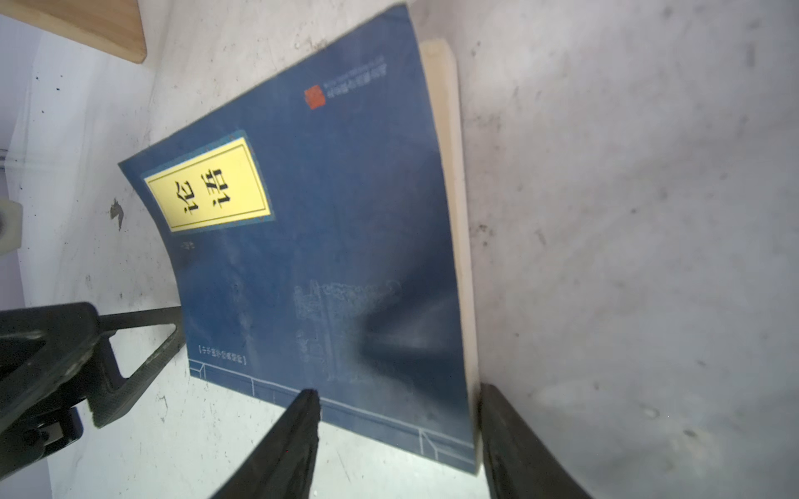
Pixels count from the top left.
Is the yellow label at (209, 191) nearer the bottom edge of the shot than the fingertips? no
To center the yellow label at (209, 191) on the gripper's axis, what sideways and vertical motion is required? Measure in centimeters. 8.4 centimeters left, 4.9 centimeters up
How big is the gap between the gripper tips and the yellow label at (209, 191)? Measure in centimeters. 11.7 centimeters
